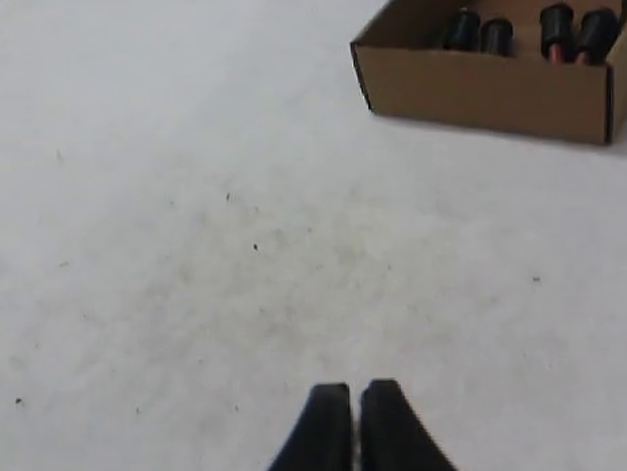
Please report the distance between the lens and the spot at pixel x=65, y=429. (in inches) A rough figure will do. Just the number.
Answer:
12
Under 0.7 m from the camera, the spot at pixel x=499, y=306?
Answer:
Yes.
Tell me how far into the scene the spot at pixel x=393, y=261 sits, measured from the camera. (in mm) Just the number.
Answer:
330
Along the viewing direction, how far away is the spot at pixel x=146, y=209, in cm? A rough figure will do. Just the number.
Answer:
42
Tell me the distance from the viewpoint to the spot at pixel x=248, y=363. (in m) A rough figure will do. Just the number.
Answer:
0.31
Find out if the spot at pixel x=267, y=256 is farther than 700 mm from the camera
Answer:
No.
